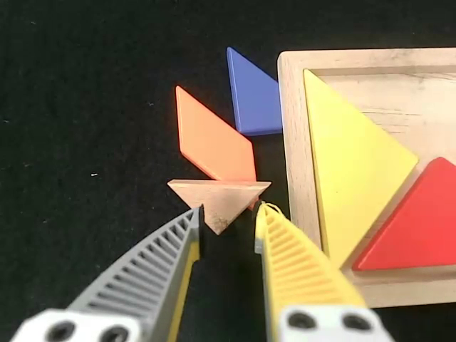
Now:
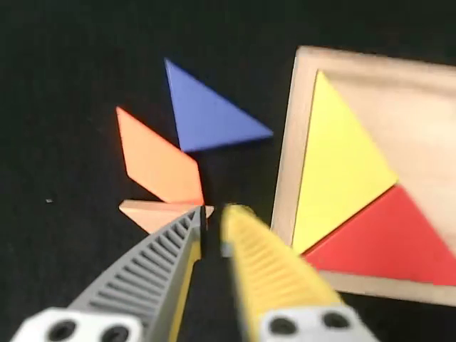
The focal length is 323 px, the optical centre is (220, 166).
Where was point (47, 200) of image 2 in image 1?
[92, 174]
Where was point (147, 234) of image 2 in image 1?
hidden
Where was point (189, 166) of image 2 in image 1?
[243, 145]
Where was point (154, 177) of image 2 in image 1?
[208, 154]
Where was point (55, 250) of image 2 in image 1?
[93, 228]
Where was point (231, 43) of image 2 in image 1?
[287, 43]
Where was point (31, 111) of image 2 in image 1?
[94, 90]
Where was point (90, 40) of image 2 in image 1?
[157, 35]
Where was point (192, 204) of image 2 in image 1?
[245, 183]
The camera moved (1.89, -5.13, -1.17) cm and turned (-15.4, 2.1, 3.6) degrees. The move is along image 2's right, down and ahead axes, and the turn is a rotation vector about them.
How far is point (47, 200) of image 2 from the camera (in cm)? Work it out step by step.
Match in image 1: (92, 174)
Lens distortion: small
Corrected for the turn = (92, 174) rotated by (15.4, -2.1, -3.6) degrees = (72, 94)
Shift in y = 94 - 200 = -106 px
Pixels from centre = 94 - 166 = -72 px
Depth = (focal length * move down - pixels from centre * move ahead) / shift = (323 * (-5.13) - (-72) * (-1.17)) / (-106) = (-1656.99 - 84.24) / (-106) = -1741.23 / (-106) = 16.4 cm
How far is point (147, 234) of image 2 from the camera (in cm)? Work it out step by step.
Match in image 1: hidden, so can't triangulate
Depth by eye ≈ 16.7 cm
